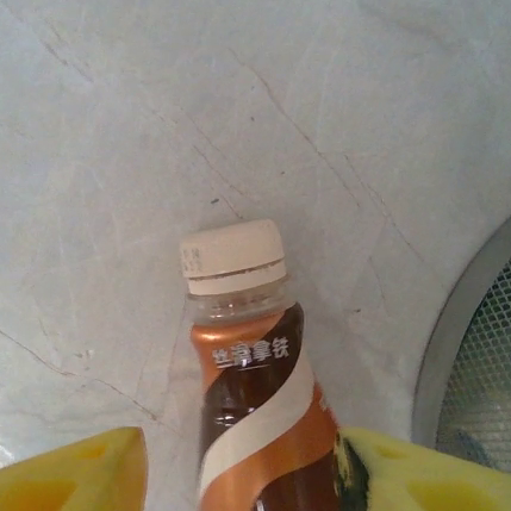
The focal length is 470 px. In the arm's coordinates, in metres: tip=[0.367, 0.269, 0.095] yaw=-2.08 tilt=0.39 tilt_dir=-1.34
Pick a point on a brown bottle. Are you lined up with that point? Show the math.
Brown bottle: at (250, 394)
Going straight down, the gripper lands at: (173, 332)
Error right in the image ≈ 0.016 m
Error up in the image ≈ -0.007 m
Image right, in the arm's axes = (cos(yaw), sin(yaw)) = (cos(-2.08), sin(-2.08)) = (-0.487, -0.873)
Image up, in the arm's axes = (-sin(yaw), cos(yaw)) = (0.873, -0.487)
Move = error right × image right + error up × image up = 0.016 × (-0.487, -0.873) + (-0.007) × (0.873, -0.487) = (-0.014, -0.011) m
Target = tip + move = (0.367, 0.269) + (-0.014, -0.011) = (0.353, 0.258) m
Length of the move = √((-0.014)² + (-0.011)²) = 0.018 m
Lined up (within 0.02 m)? 0.018 < 0.02, so yes
